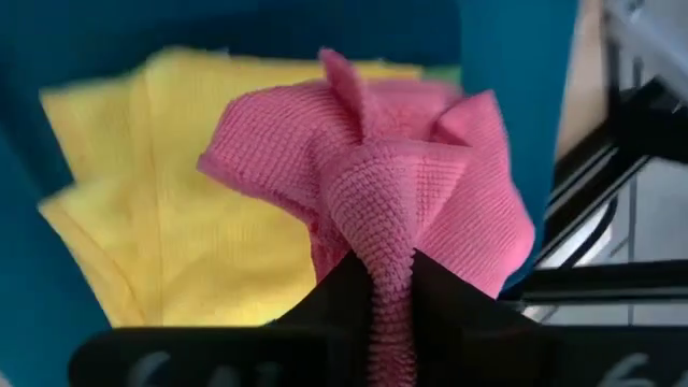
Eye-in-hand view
Okay, the point at [627, 172] versus the point at [531, 177]: which one's closer to the camera? Return JSON.
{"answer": "point at [531, 177]"}
Please tell me the depth of the point at [548, 191] as seen from the camera. Answer in cm. Return JSON.
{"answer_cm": 20.1}
how far away is the point at [627, 172] from the point at [360, 15]
Answer in cm. Return JSON.
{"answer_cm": 30.5}
Is the camera more than 8.5 cm away from the point at [360, 15]? Return JSON.
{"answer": true}
For this image, determine the depth of the point at [81, 156]. Answer in cm. Return JSON.
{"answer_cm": 12.1}
How far away from the viewer does the point at [461, 319] sit, in cm? Return JSON.
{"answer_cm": 6.0}
how far away is the point at [86, 115] from the camera in this shot
Answer in cm. Return JSON.
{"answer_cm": 11.9}
Any idea how far the point at [461, 319] is from the point at [531, 177], in cm? Return JSON.
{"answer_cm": 17.4}
